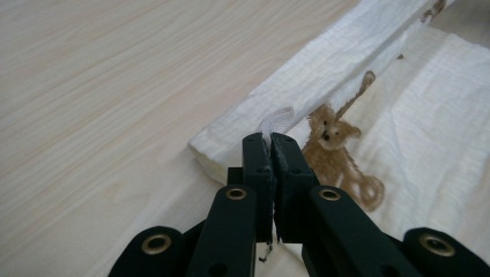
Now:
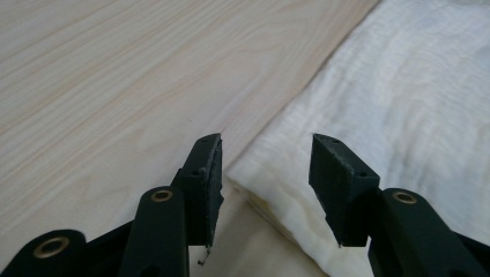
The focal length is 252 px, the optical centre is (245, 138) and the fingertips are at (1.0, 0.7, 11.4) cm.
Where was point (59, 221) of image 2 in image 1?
[91, 219]
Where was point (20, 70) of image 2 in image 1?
[67, 95]
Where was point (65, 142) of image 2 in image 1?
[99, 154]
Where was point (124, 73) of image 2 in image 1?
[149, 99]
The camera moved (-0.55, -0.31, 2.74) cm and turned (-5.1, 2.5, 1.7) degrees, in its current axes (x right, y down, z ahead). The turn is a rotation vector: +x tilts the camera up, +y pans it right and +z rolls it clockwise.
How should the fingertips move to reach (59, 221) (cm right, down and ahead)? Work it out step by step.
Match in image 1: (91, 219)
Lens distortion: small
With the camera's turn undone = (91, 219) rotated by (5.1, -2.5, -1.7) degrees = (82, 201)
Disparity in x = 82 - 59 = 23 px
Pixels from centre = 82 - 245 = -163 px
Depth = (focal length · move right - pixels from centre · move ahead) / disparity = (252 · (-0.55) - (-163) · 2.74) / 23 = (-138.6 - (-446.62)) / 23 = 308.02 / 23 = 13.4 cm
Right of the camera = (x - centre x) · depth / focal length = (59 - 245) · 13.4 / 252 = -9.9 cm
Down from the camera = (y - centre y) · depth / focal length = (221 - 138) · 13.4 / 252 = 4.4 cm
From the fingertips = (right, down, depth) - fingertips = (-9.9, 4.4, 13.4) - (1.0, 0.7, 11.4) = (-10.9, 3.7, 2.0) cm
Between the fingers? no
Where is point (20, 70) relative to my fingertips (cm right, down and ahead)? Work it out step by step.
Match in image 1: (67, 95)
Lens distortion: small
With the camera's turn undone = (67, 95) rotated by (5.1, -2.5, -1.7) degrees = (45, 75)
Disparity in x = 45 - 20 = 25 px
Pixels from centre = 45 - 245 = -200 px
Depth = (focal length · move right - pixels from centre · move ahead) / disparity = (252 · (-0.55) - (-200) · 2.74) / 25 = (-138.6 - (-548)) / 25 = 409.4 / 25 = 16.4 cm
Right of the camera ≈ -14.8 cm
Down from the camera ≈ -4.5 cm
From the fingertips = (right, down, depth) - fingertips = (-14.8, -4.5, 16.4) - (1.0, 0.7, 11.4) = (-15.8, -5.2, 5.0) cm
Between the fingers? no
